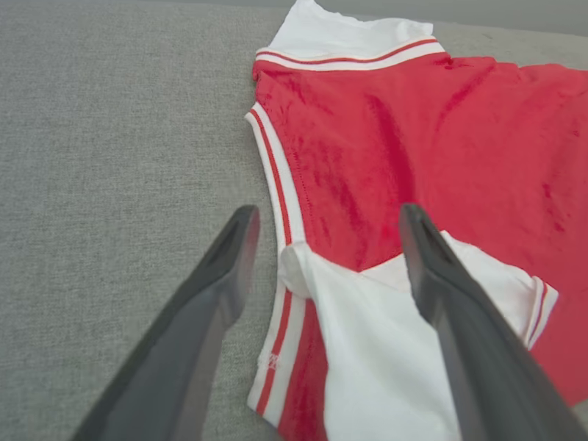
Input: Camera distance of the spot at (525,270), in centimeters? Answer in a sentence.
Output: From where the picture was taken, the spot at (525,270) is about 20.6 cm away.
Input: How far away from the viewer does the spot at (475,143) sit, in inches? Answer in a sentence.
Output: Relative to the camera, the spot at (475,143) sits at a depth of 9.9 in.
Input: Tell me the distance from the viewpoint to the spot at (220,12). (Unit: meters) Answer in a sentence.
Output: From where the picture was taken, the spot at (220,12) is about 0.310 m away.
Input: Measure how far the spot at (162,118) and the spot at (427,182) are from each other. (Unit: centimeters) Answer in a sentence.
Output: The segment joining the spot at (162,118) and the spot at (427,182) has a length of 17.4 cm.
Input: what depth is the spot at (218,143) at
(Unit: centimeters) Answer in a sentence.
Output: The estimated depth of the spot at (218,143) from the camera is 22.4 cm.
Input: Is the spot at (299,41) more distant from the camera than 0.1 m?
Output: Yes
